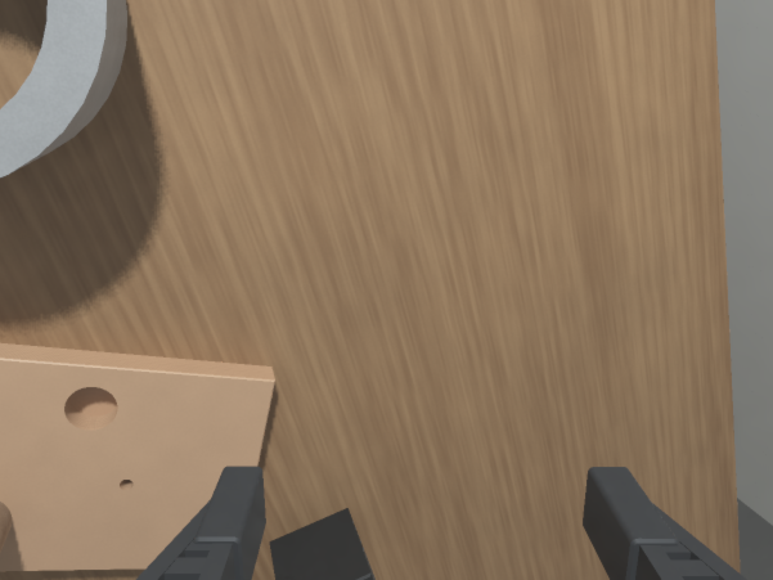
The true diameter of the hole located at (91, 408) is 1.8 centimeters.
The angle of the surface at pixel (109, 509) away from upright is 90 degrees.
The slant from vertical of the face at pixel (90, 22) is 90 degrees.
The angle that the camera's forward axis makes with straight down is 26 degrees.
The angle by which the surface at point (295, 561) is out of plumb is 0 degrees.
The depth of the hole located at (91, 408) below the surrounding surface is 1.0 centimeters.
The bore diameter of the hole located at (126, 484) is 0.5 centimeters.
